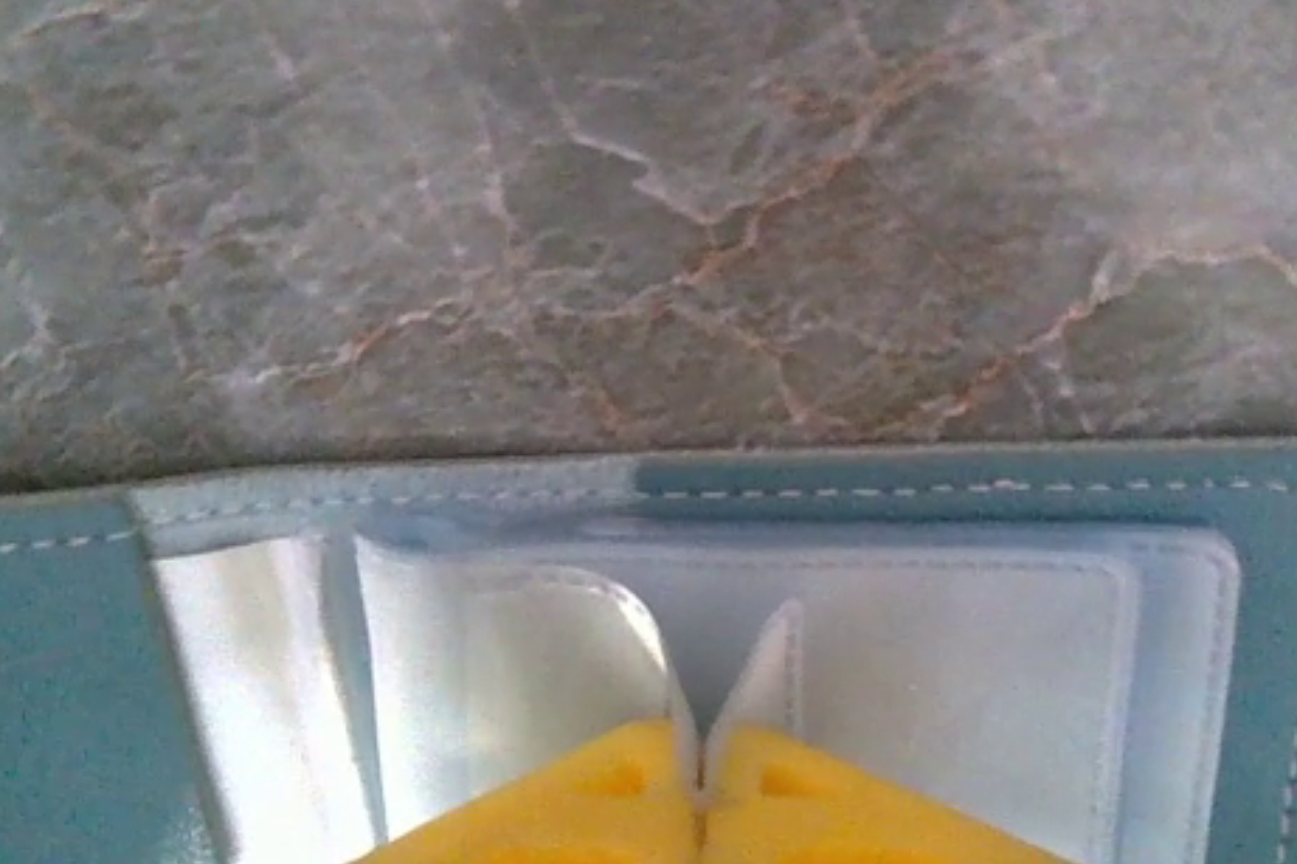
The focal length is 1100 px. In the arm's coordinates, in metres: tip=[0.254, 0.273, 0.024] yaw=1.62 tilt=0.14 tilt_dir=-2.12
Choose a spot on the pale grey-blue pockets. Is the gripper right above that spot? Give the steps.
Pale grey-blue pockets: pixel (977, 657)
Going straight down, the gripper lands at: (717, 736)
Offset right in the image ≈ 0.022 m
Offset up in the image ≈ 0.010 m
Image right, in the arm's axes = (cos(yaw), sin(yaw)) = (cos(1.62), sin(1.62)) = (-0.049, 0.999)
Image up, in the arm's axes = (-sin(yaw), cos(yaw)) = (-0.999, -0.049)
Move = offset right * image right + offset up * image up = 0.022 * (-0.049, 0.999) + 0.010 * (-0.999, -0.049) = (-0.011, 0.021) m
New position = tip + move = (0.254, 0.273) + (-0.011, 0.021) = (0.243, 0.294) m
Distance to move = sqrt((-0.011)^2 + 0.021^2) = 0.024 m
Lined up (within 0.02 m)? 0.024 >= 0.02, so no
